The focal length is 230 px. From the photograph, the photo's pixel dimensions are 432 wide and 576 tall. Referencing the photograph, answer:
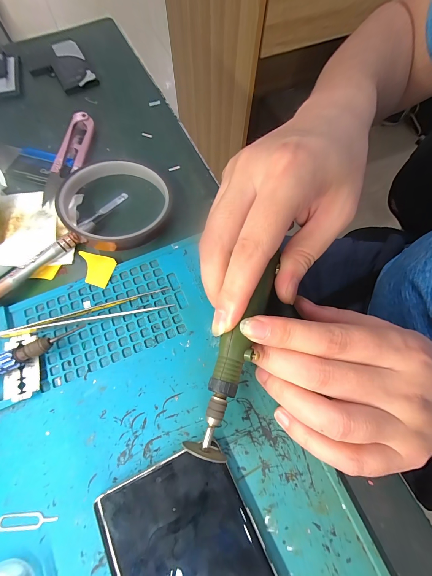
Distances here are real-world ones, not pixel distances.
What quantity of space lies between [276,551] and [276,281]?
5.87 inches

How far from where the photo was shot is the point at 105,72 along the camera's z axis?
27.4 cm

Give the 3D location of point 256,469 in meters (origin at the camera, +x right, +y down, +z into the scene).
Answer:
(0.024, 0.108, 0.125)

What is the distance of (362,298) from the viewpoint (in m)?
0.392

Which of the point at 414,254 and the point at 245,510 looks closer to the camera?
the point at 245,510

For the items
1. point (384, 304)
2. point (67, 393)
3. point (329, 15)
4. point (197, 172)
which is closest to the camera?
point (67, 393)

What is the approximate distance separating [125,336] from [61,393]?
53 mm

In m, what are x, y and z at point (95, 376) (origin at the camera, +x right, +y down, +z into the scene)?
(-0.081, 0.061, 0.146)

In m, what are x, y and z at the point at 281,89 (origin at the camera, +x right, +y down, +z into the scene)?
(0.298, -0.896, 1.213)

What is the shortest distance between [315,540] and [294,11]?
75.4 centimetres

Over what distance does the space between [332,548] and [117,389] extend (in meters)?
0.151

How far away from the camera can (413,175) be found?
0.523 meters

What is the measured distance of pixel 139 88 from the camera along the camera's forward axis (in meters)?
0.265

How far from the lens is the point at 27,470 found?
0.122m

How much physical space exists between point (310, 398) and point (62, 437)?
149 mm

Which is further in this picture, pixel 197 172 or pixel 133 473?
pixel 197 172

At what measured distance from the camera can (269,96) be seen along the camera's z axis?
1172 mm

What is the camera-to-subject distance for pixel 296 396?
12.0 cm

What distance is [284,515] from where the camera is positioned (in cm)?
11.6

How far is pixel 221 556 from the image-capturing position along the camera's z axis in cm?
10.2

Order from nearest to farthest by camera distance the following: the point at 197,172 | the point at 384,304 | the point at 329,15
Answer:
the point at 197,172, the point at 384,304, the point at 329,15

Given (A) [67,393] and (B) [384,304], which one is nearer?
(A) [67,393]

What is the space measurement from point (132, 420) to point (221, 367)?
68 mm
